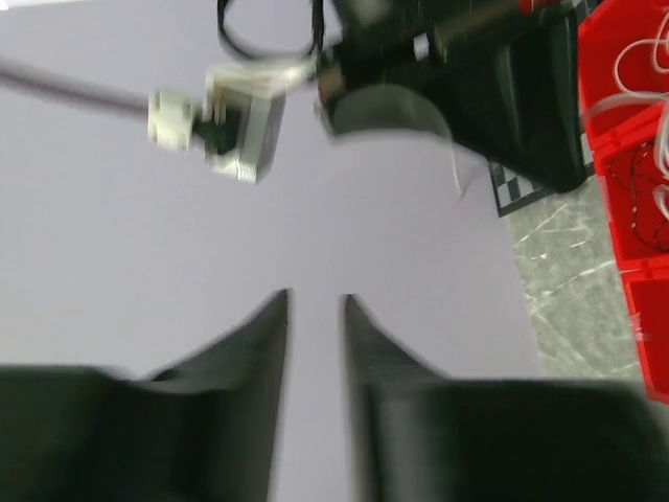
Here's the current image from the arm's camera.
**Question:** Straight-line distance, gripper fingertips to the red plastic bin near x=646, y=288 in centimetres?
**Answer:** about 37.4 cm

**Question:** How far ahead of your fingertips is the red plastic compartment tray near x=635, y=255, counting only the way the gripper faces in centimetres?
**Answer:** about 16.3 cm

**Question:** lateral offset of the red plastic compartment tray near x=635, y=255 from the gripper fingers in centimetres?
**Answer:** right 28.7 cm

